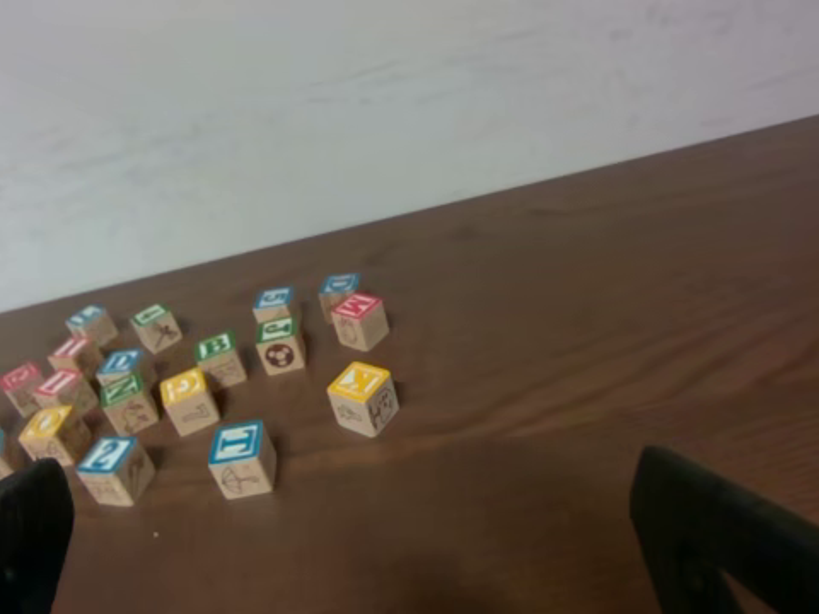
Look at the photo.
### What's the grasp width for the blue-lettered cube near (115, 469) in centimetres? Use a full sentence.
For the blue-lettered cube near (115, 469), the width is 4.1 cm.

